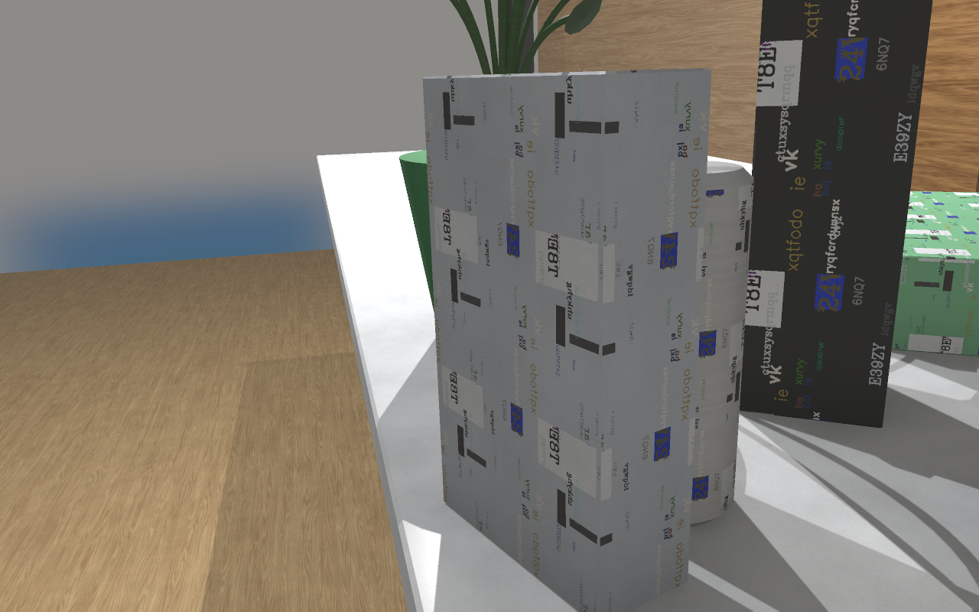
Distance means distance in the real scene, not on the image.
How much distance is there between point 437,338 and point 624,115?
0.419 ft

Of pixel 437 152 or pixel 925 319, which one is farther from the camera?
pixel 925 319

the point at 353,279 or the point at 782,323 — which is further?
the point at 353,279

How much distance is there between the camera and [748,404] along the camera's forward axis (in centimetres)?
40.2

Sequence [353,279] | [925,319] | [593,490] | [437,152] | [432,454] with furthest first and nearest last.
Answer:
1. [353,279]
2. [925,319]
3. [432,454]
4. [437,152]
5. [593,490]

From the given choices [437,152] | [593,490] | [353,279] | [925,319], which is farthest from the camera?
[353,279]

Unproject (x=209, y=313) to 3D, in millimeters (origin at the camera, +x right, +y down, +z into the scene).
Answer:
(-1270, 33, 3615)

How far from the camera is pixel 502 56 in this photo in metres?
0.463

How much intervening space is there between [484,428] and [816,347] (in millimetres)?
186

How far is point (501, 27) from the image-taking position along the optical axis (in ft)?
1.465

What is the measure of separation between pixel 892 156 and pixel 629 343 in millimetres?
196

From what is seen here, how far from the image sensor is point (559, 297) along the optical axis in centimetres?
23.7

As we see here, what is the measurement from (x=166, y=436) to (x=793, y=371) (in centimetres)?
229.1

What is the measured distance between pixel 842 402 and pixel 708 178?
0.177 m

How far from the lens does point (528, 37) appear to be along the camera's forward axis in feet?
7.955

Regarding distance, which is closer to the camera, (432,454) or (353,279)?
(432,454)

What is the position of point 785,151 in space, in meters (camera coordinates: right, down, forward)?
(0.135, -0.071, 0.364)

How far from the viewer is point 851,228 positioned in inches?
14.26

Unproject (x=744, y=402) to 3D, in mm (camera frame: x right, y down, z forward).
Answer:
(129, 48, 403)

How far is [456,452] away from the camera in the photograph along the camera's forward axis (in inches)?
12.18

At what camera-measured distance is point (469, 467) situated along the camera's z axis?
303 mm

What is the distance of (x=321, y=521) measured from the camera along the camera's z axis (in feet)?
6.182

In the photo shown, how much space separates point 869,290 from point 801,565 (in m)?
0.147
